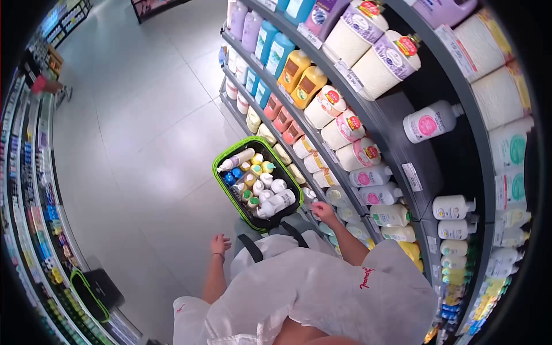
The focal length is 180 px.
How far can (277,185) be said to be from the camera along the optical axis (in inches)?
41.25

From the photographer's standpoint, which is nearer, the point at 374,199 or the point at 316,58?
the point at 316,58

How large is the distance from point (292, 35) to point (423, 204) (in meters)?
0.690

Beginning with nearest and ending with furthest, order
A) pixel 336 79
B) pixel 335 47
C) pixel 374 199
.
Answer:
pixel 335 47 → pixel 336 79 → pixel 374 199

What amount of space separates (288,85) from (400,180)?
21.95 inches

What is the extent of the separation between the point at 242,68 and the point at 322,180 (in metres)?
0.794

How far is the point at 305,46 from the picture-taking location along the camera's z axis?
1.431ft

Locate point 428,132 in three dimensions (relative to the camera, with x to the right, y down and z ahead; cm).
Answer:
(47.4, -11.5, 35.2)

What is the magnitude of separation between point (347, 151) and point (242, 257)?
22.27 inches

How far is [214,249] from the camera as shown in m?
0.594

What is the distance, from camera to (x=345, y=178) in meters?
0.716

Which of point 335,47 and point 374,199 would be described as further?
point 374,199

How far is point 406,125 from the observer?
1.383ft

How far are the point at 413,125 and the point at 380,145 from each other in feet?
0.461

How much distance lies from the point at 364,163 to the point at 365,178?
3.16 inches

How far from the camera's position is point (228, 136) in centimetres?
165.3

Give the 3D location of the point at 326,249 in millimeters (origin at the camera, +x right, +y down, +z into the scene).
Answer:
(180, 244, 491)

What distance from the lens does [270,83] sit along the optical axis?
2.435ft

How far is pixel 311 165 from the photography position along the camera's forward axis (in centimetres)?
99.8

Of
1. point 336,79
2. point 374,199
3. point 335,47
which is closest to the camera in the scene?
point 335,47

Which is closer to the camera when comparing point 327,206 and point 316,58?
point 316,58

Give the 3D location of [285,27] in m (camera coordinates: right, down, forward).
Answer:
(0.056, -0.464, 0.433)

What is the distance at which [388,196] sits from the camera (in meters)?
0.561
